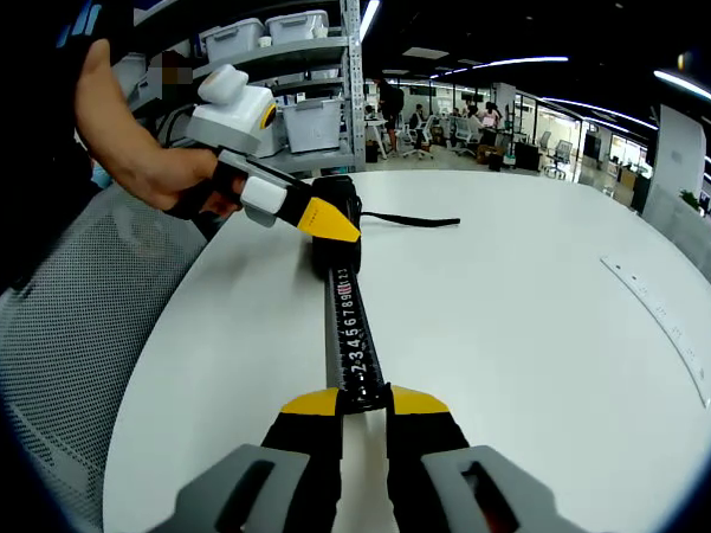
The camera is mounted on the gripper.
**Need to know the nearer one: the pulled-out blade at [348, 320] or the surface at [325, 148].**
pulled-out blade at [348, 320]

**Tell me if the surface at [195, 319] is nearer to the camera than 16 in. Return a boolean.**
True

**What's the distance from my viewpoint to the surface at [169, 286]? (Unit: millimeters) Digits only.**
270

